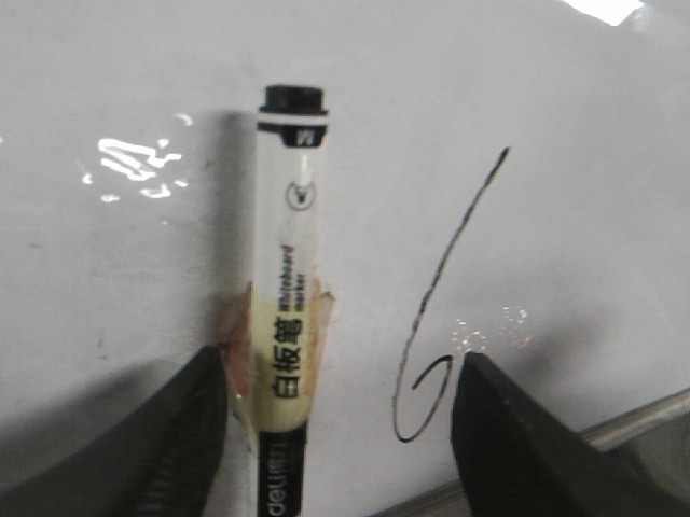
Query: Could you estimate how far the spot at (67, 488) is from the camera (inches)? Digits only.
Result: 2.5
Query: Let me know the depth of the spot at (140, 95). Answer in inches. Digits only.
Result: 4.0
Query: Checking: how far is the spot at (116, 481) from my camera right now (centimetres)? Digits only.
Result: 6.6
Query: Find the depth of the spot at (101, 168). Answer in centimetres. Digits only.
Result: 10.2
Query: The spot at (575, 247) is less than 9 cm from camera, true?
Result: no
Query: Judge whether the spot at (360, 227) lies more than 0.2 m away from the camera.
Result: no
